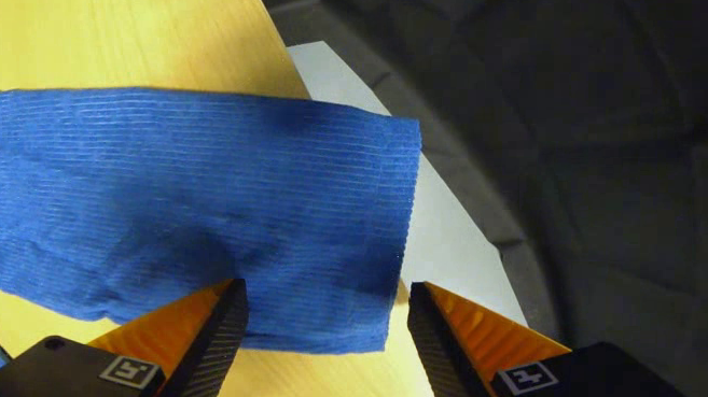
Operator: Is point (224, 198) in front of point (235, 321), as seen from the camera? Answer yes or no.
Robot: No.
Operator: Could you work out the distance between point (224, 198) and point (235, 201)?
Robot: 0.5 centimetres.
Operator: Let me check the distance from point (498, 20) to point (404, 203).
Robot: 49.6 centimetres.
Operator: Could you estimate how far point (362, 310) is from the camera?
Robot: 16.2 centimetres.
Operator: What's the depth of point (205, 329) in this frame?
Robot: 10.4 centimetres.
Operator: Compute the depth of point (404, 203) in camera coordinates.
Robot: 16.4 centimetres.
Operator: Please report the distance between the lens and point (498, 20).
Robot: 46.4 centimetres.
